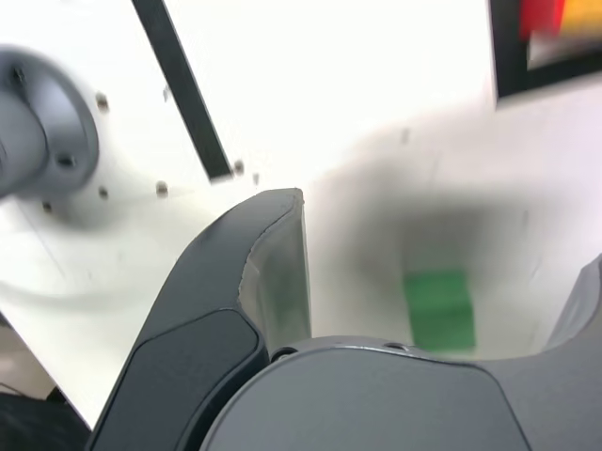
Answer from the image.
Input: Say whether the green cube at 438,310 is located less than 10 cm from the camera that shot this. Return a boolean.
Output: False
Input: From the camera, how far is pixel 13,180 in cm?
Output: 23.6
Input: In the actual world, pixel 13,180 is how far from the green cube at 438,310 in cm?
Output: 28.6
Input: Which lies at a shorter distance from the camera: pixel 435,18 or pixel 35,409?
Output: pixel 435,18
Input: How far does pixel 257,88 lie from the point of view of this shot in cm?
Output: 22.8
Input: What's the distance from my viewpoint to pixel 41,17 in cm?
Output: 23.1
Input: Tell me the distance from the viewpoint to pixel 578,194. (Unit: cm)
Output: 22.2
